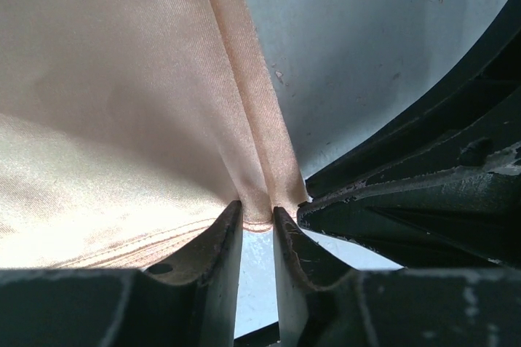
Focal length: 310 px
**Based on this wrist cam shot, is the cloth at 117,127 left of where the TCP is now? Answer yes or no.**
Yes

**Approach-axis distance from fingertips to the cloth at 117,127, please. In inches, please. Number only.**
0.6

